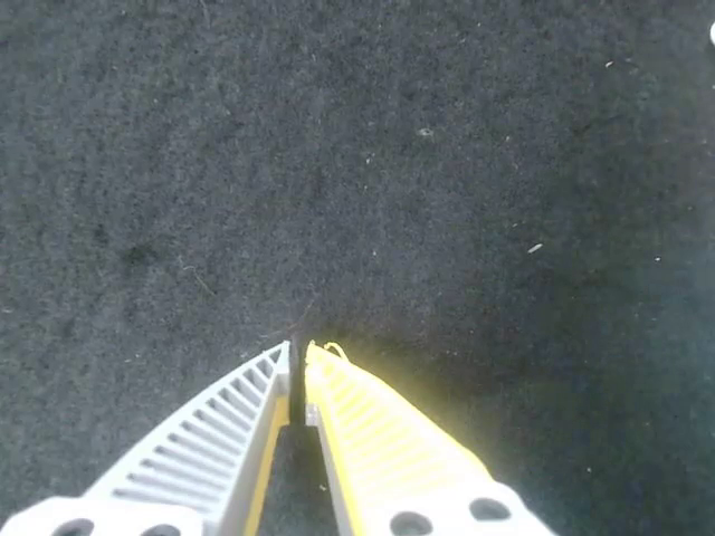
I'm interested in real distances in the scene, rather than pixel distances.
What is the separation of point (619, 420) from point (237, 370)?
0.069 metres

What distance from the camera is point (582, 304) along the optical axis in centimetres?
9.2

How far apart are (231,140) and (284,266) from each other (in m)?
0.024

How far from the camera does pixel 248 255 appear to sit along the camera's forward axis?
9.0 cm

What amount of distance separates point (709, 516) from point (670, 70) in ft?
0.265

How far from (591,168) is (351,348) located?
0.056 meters

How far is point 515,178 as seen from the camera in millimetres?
94

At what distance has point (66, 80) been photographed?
0.091 m

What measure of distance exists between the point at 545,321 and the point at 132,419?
76mm

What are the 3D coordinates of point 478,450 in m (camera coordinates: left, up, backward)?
(-0.022, -0.033, -0.091)

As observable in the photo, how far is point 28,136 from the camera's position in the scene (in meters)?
0.090

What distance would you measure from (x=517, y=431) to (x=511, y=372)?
0.011m

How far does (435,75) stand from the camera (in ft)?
0.308

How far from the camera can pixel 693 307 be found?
9.2cm

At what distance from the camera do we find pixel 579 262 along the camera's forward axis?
93 millimetres

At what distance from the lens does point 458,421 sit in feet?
0.297

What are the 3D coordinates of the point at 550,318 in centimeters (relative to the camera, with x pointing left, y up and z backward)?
(-3.5, -0.9, -9.2)

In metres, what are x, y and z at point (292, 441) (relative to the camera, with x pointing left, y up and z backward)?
(0.012, -0.032, -0.093)
